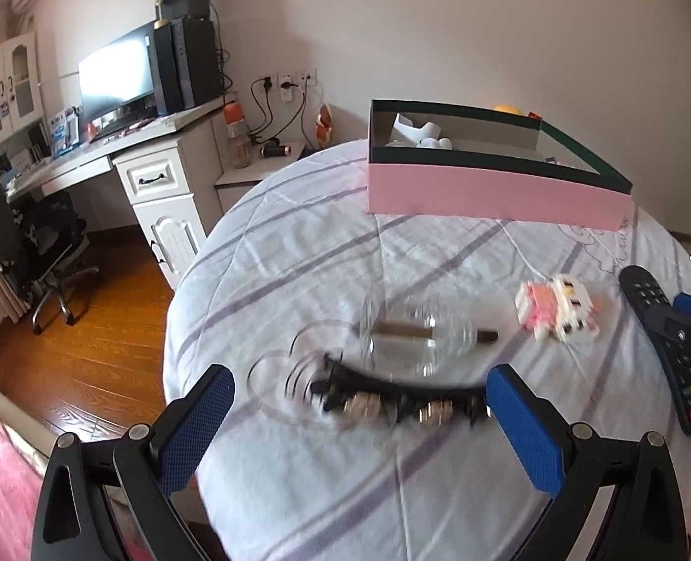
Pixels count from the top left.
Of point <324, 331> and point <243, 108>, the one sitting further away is point <243, 108>.
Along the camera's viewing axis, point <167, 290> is one hundred twenty-two centimetres out.
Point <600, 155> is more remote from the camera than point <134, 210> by twenty-five centimetres.
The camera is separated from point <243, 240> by twenty-two centimetres.
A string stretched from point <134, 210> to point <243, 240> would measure one hundred one centimetres.
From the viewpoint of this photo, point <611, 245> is twenty-one centimetres away.
